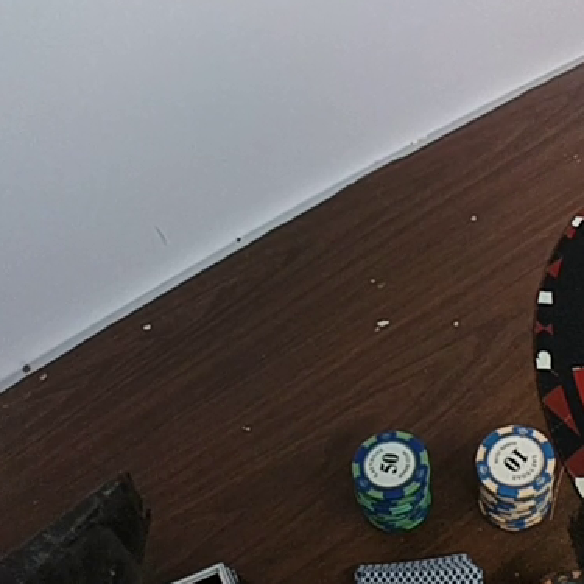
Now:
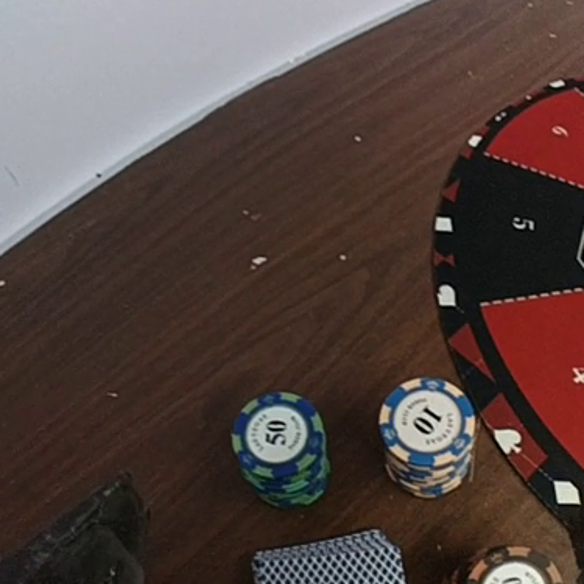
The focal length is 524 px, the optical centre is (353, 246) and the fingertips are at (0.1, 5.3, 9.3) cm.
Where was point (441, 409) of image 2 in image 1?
[527, 451]
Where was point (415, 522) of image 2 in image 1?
[498, 551]
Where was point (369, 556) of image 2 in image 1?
[456, 575]
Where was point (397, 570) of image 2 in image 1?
out of view
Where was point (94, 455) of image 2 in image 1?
[225, 477]
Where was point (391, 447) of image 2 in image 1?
[484, 480]
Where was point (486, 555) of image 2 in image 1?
[554, 577]
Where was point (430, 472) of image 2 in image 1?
[514, 504]
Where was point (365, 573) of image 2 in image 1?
out of view
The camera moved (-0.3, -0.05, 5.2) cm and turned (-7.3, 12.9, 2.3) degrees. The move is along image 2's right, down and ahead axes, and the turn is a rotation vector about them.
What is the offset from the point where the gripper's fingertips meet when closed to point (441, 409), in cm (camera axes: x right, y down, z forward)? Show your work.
Same point in image 1: (527, 451)
Lens distortion: too large to triangulate
Depth by eye ≈ 21.2 cm
Right of the camera ≈ 3.7 cm
Down from the camera ≈ 6.9 cm
From the fingertips = (right, down, depth) - fingertips = (3.7, 6.9, 21.2) - (0.1, 5.3, 9.3) = (3.6, 1.6, 11.9) cm
Between the fingers? no
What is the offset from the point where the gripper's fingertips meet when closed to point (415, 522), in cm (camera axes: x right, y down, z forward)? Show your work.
Same point in image 1: (498, 551)
Lens distortion: too large to triangulate
Depth by eye ≈ 22.6 cm
Right of the camera ≈ 2.9 cm
Down from the camera ≈ 13.2 cm
From the fingertips = (right, down, depth) - fingertips = (2.9, 13.2, 22.6) - (0.1, 5.3, 9.3) = (2.8, 7.9, 13.3) cm
Between the fingers? no
